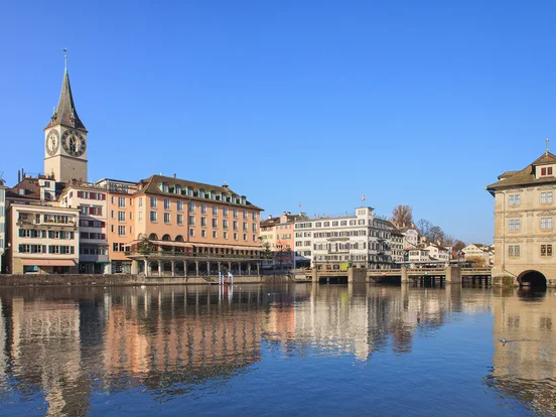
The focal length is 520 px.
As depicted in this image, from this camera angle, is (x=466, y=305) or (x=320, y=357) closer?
(x=320, y=357)

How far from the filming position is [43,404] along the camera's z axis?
14577 mm

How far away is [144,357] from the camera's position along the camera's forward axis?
2064 cm

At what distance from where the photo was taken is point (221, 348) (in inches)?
894

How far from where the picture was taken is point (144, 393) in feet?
51.3

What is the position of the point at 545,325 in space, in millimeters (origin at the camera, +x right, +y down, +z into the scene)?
(15873, 6966, 30554)

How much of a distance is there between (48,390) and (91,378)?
156cm

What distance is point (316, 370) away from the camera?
18.8 m

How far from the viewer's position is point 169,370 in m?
18.5

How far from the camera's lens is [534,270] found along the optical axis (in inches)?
2918

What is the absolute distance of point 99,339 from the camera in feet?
81.8

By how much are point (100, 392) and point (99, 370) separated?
2916mm

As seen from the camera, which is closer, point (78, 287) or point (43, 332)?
point (43, 332)

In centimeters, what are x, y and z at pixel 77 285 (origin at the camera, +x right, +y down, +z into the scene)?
(-3024, 1160, 7873)

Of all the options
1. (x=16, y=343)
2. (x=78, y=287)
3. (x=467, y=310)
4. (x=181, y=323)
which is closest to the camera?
(x=16, y=343)

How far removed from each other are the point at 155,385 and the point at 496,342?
16.5m

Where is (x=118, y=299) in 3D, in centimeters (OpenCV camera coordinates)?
(-1629, 931, 5332)

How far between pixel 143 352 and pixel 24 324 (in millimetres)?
12883

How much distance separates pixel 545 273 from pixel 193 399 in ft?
232

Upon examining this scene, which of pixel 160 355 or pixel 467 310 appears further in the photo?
pixel 467 310

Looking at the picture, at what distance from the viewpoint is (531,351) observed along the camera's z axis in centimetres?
2203

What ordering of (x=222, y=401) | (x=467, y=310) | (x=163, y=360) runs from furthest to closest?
(x=467, y=310) > (x=163, y=360) > (x=222, y=401)

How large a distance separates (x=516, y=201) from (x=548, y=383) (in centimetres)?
6508
